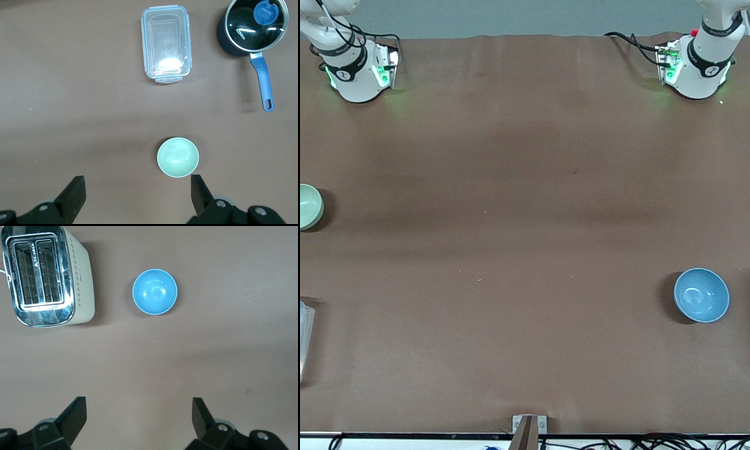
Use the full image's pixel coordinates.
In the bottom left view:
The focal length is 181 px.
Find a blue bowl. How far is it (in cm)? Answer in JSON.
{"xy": [155, 291], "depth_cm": 58.4}
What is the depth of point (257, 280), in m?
0.584
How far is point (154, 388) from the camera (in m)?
0.633
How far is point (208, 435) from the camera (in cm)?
10.3
